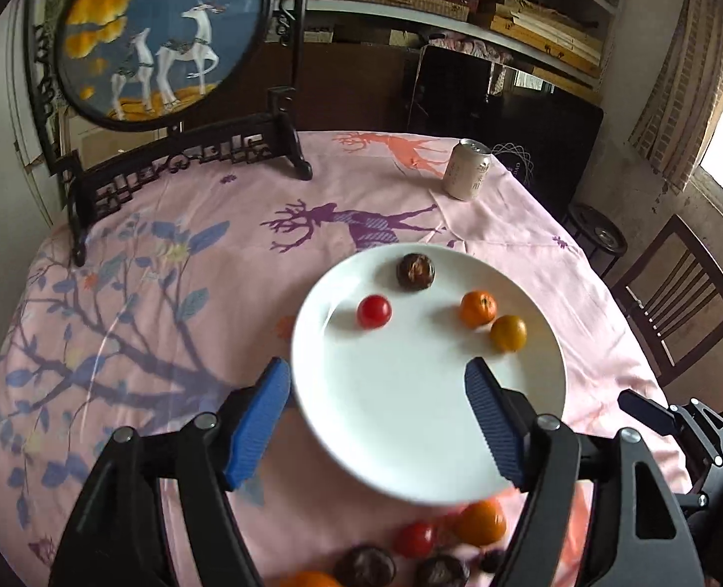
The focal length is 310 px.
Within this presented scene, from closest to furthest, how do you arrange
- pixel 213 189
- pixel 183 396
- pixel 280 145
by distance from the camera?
1. pixel 183 396
2. pixel 213 189
3. pixel 280 145

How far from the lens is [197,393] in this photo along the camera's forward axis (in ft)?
0.744

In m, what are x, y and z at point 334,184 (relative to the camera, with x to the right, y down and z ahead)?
(-0.042, -0.164, 0.443)

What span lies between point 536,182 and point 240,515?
5.012 ft

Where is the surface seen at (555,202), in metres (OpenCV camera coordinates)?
(0.969, -0.451, 1.269)

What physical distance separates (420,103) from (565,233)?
795 millimetres

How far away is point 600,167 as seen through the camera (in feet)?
3.668

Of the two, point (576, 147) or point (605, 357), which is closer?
point (605, 357)

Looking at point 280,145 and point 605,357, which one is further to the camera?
point 280,145

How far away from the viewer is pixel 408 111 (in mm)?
987

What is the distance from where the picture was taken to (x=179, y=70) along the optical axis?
0.880 feet

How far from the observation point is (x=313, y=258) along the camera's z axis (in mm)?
333

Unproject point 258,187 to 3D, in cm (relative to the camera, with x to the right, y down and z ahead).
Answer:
(-15.3, -15.4, 41.4)

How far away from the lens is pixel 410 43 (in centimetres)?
90.0

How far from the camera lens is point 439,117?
987 millimetres

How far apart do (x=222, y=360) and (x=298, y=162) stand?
0.326 metres

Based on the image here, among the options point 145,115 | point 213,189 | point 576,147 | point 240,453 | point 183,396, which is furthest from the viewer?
point 576,147

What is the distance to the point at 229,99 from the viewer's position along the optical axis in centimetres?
87.3

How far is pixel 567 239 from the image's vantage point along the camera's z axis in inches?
16.63

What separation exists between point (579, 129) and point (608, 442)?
1.528m

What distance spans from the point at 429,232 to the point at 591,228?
3.850 feet

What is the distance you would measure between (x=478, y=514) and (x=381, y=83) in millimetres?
1176

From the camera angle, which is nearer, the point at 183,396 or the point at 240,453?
the point at 240,453
